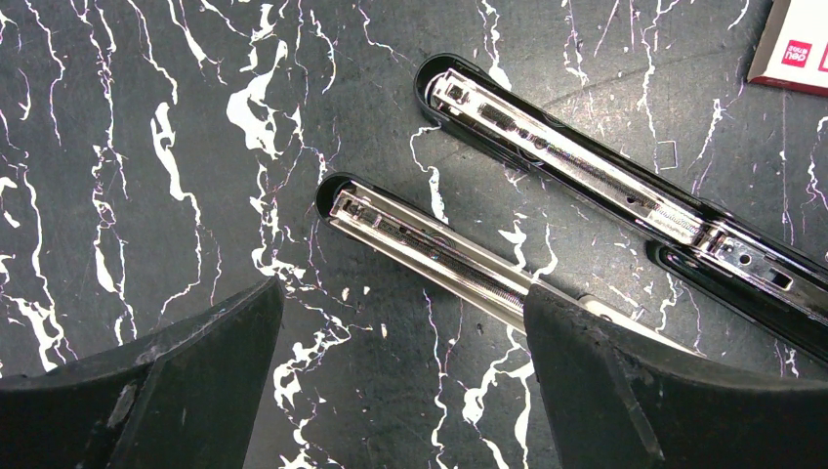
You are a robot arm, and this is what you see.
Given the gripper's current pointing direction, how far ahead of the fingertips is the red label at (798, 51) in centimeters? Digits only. 9.1
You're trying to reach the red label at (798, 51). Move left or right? right
